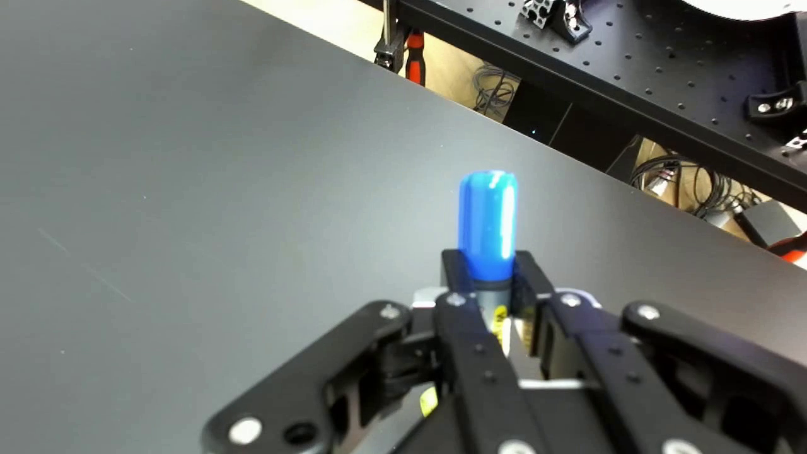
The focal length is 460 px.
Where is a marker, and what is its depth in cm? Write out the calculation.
Pixel: (488, 188)
Edge pixels: (464, 256), (514, 258)
Size in the image = √((514 − 464)² + (258 − 256)²) = 50 px
True size ≈ 1.7 cm
Depth = focal length × true size / size in the image = 460 × 1.7 / 50 = 15.6 cm
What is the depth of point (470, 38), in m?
0.454
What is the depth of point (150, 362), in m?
0.334
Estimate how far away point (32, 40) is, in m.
0.459
